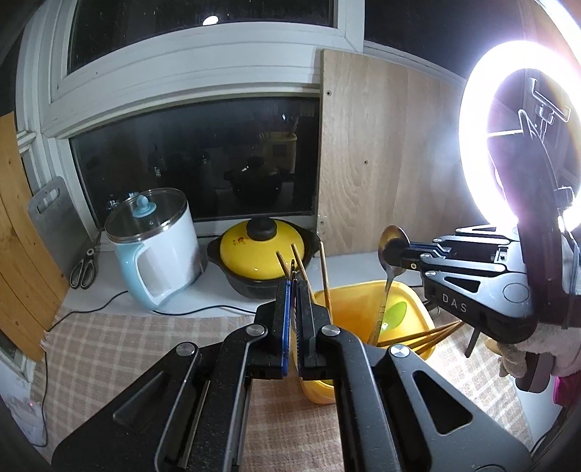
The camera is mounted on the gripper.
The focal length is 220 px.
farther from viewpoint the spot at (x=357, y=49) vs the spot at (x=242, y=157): spot at (x=242, y=157)
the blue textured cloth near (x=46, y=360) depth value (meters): not in frame
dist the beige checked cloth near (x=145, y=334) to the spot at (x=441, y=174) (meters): 0.689
